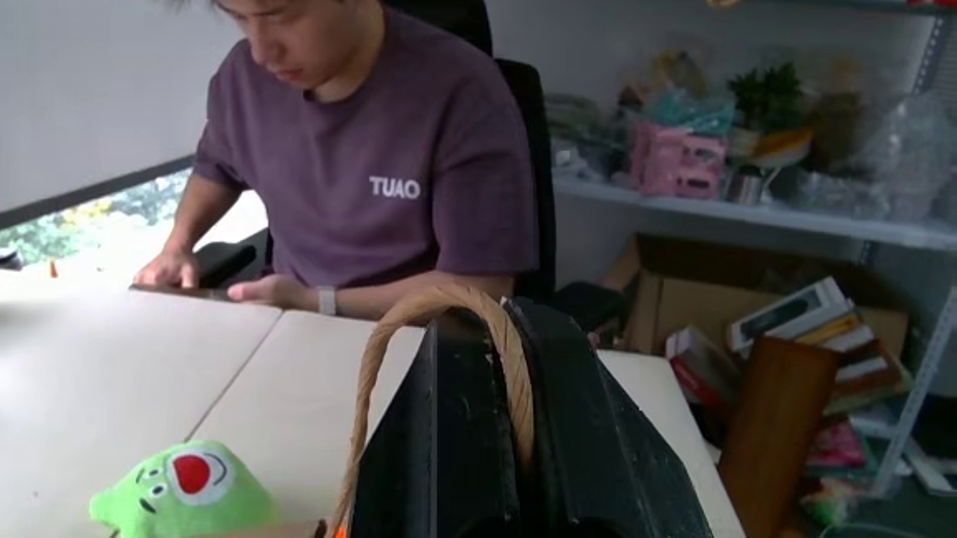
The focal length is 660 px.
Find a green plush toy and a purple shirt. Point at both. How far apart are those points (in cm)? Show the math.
Green plush toy: at (189, 492), depth ≈ 35.2 cm
Purple shirt: at (399, 179), depth ≈ 84.1 cm
Gap across the image ≈ 26.2 cm
Depth gap = 84.1 - 35.2 = 48.9 cm
Total distance = √(gap across the image² + depth gap²) = √(26.2² + 48.9²) = 55.5 cm
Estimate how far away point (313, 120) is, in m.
0.845
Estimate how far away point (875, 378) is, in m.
1.375
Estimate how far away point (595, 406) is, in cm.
6.8
